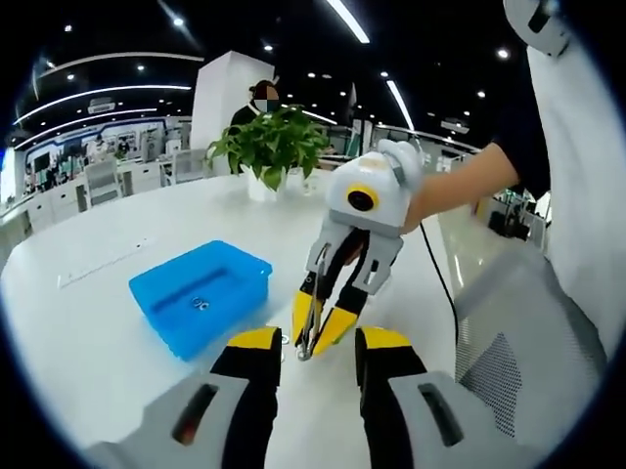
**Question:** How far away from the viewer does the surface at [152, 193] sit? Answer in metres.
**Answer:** About 0.697 m

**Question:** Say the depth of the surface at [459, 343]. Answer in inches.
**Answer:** About 8.9 in

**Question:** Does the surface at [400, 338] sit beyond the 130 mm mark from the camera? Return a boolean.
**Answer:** False

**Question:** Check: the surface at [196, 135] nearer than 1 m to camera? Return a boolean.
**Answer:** False

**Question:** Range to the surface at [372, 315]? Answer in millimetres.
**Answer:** About 267 mm

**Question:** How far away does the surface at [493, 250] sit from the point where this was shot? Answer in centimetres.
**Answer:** About 286.4 cm

